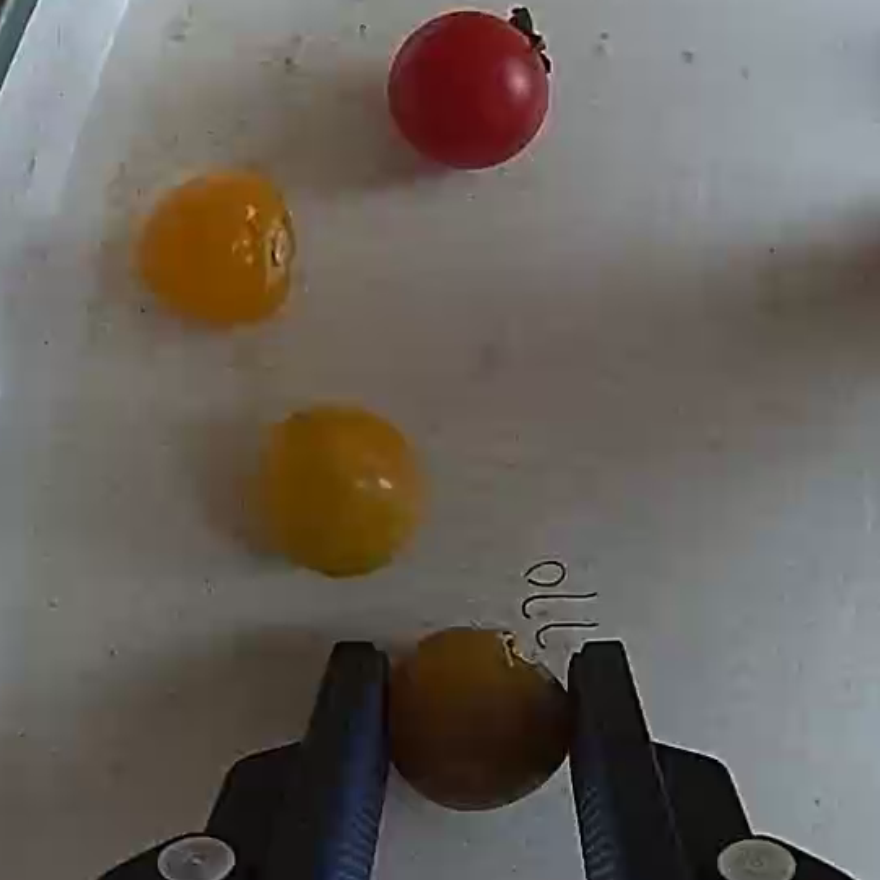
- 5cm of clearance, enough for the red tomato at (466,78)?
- yes
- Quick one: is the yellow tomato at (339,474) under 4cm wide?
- yes
